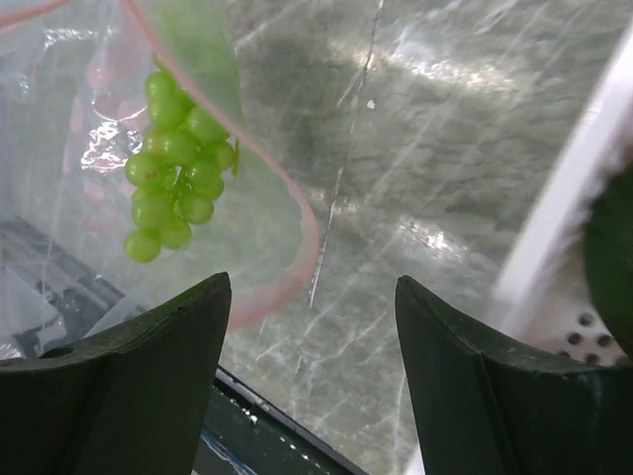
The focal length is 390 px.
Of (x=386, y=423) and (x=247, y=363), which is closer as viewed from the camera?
(x=386, y=423)

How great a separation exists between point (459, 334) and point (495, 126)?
0.486 feet

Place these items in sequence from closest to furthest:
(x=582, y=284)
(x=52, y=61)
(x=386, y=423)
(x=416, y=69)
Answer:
1. (x=582, y=284)
2. (x=416, y=69)
3. (x=386, y=423)
4. (x=52, y=61)

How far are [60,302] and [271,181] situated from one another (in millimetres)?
415

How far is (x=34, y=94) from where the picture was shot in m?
0.450

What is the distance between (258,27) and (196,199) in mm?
135

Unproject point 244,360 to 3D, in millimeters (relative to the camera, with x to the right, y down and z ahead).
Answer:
(-70, 110, 341)

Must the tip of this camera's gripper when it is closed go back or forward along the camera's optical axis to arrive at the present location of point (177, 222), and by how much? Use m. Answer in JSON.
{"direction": "forward", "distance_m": 0.061}

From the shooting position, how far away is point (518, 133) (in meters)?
0.193

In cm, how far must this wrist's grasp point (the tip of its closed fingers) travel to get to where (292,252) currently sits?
13.9

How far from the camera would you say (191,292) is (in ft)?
0.396

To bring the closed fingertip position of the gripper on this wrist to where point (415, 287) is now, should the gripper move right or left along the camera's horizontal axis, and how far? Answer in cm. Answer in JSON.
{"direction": "right", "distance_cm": 3.5}

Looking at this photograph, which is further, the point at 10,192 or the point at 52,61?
the point at 10,192

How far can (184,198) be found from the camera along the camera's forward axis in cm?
21.3

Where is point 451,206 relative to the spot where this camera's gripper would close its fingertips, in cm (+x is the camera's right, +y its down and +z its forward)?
(7.7, -3.5, 6.9)

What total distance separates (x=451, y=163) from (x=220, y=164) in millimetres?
130

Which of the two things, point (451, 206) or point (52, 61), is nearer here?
point (451, 206)

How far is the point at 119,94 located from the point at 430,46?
0.967 feet

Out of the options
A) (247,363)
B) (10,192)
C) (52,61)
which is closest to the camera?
(247,363)

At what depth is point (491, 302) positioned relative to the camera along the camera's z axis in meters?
0.216

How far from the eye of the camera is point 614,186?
0.136 meters

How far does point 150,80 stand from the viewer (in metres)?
0.218

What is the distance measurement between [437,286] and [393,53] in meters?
0.137

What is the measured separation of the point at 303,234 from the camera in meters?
0.278

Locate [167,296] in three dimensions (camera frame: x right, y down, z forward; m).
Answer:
(-0.156, 0.061, 0.385)

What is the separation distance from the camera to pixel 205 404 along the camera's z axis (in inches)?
4.69

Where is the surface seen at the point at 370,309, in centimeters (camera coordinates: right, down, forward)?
(3.1, 4.9, 26.0)
